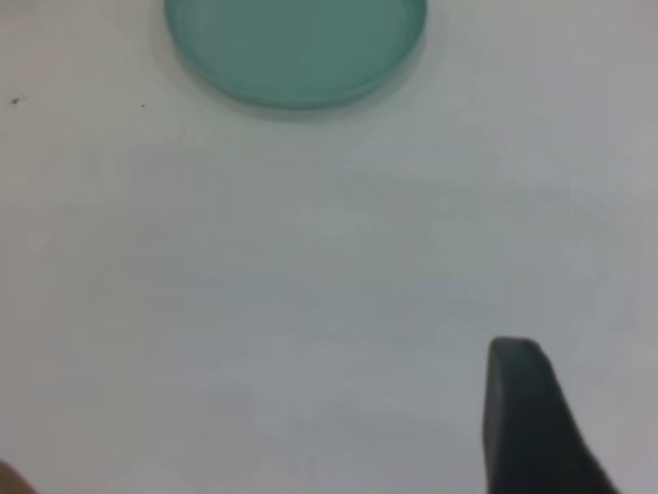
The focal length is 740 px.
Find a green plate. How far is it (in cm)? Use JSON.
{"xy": [293, 9], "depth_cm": 58.9}
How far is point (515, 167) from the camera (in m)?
0.523
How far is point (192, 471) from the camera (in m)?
0.413
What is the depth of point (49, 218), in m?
0.493
